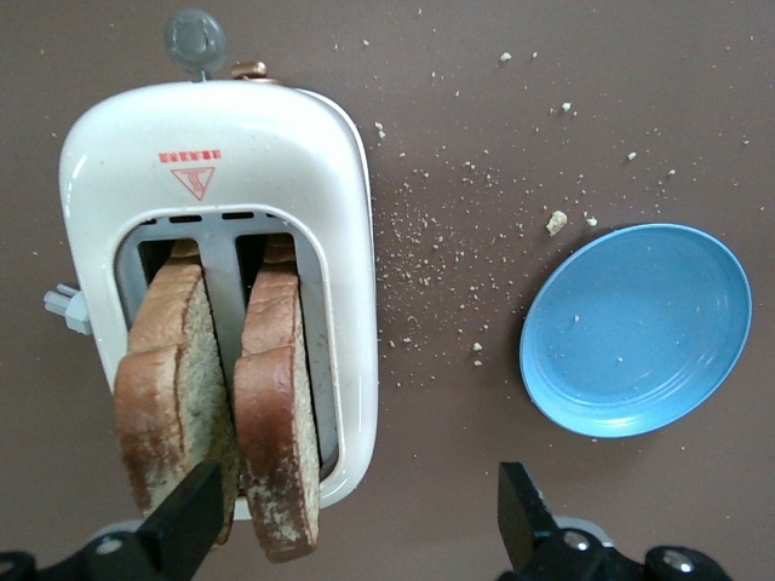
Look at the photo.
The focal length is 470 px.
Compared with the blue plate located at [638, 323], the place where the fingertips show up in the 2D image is lower.
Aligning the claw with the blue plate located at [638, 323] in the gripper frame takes 22.4 centimetres right and 1.7 centimetres up.
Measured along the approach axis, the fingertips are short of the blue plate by 24.3 centimetres.
